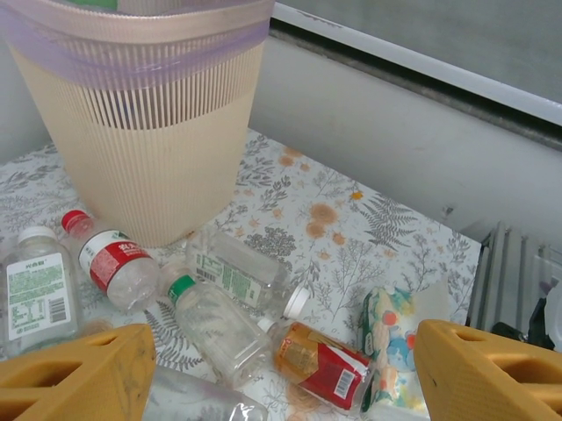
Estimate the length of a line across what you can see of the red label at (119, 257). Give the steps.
Physical size ≈ 5.7 cm
Edge pixels: (92, 279), (135, 245)
Apparent size = sqrt((135 - 92)^2 + (279 - 245)^2) = 55 px
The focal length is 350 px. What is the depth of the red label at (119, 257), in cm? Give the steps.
Depth = focal length * physical size / apparent size = 350 * 5.7 / 55 = 36.3 cm
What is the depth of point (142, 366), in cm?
8.8
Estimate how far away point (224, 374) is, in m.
0.327
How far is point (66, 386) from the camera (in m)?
0.061
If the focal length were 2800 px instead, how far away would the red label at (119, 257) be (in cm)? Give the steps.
Depth = focal length * physical size / apparent size = 2800 * 5.7 / 55 = 290.2 cm
